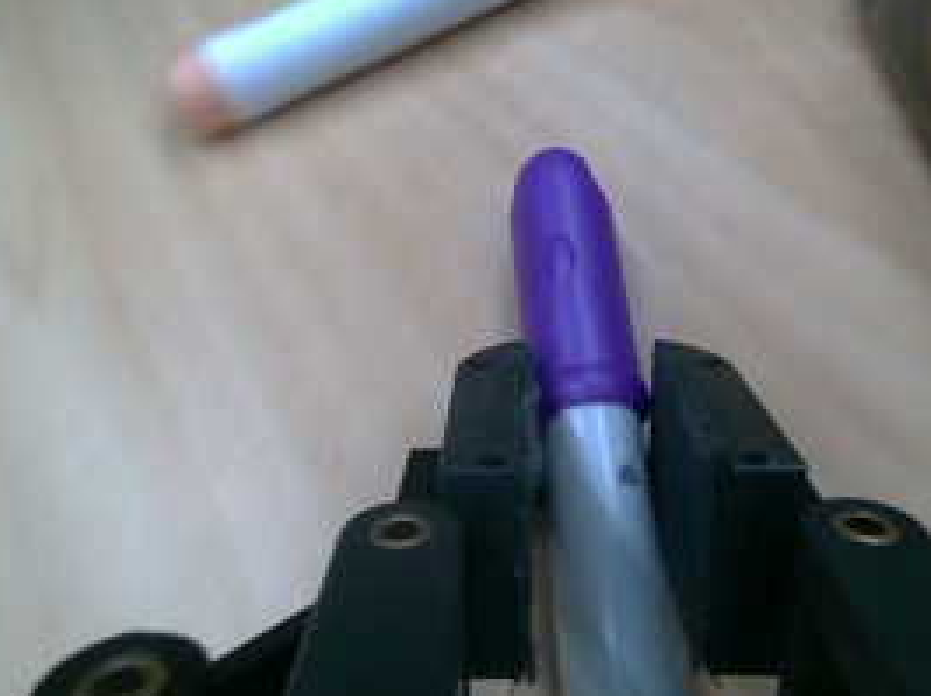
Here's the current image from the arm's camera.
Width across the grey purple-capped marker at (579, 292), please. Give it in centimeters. 1.3 centimeters.
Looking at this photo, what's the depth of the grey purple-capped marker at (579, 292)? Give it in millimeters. 95 millimeters.
